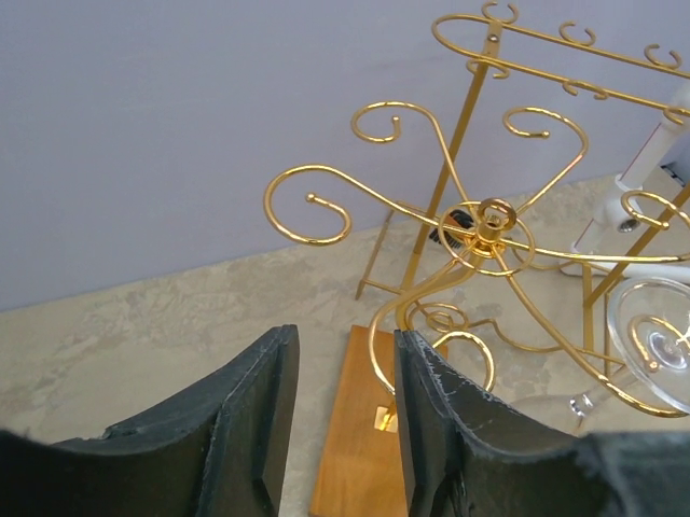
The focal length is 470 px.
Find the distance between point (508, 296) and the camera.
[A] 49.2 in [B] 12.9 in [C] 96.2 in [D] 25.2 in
[D]
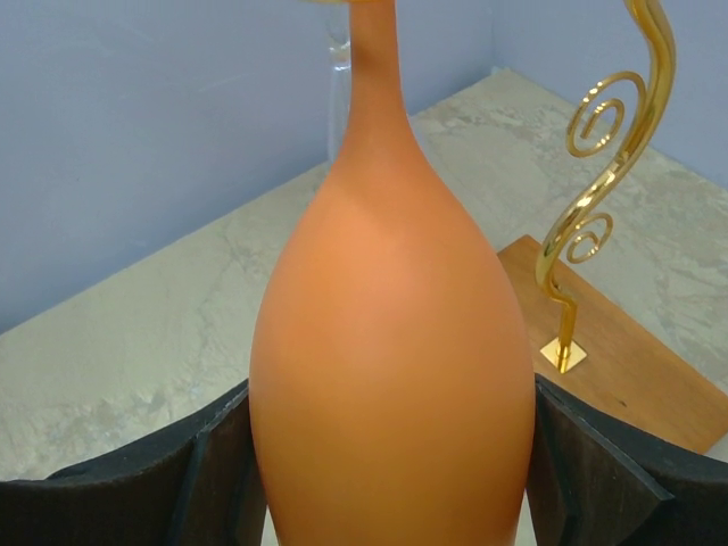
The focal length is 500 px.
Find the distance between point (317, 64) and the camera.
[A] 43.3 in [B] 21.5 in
[B]
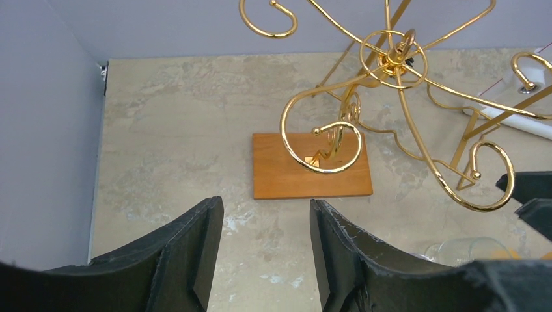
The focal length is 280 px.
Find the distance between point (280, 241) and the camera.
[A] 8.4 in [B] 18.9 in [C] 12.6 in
[B]
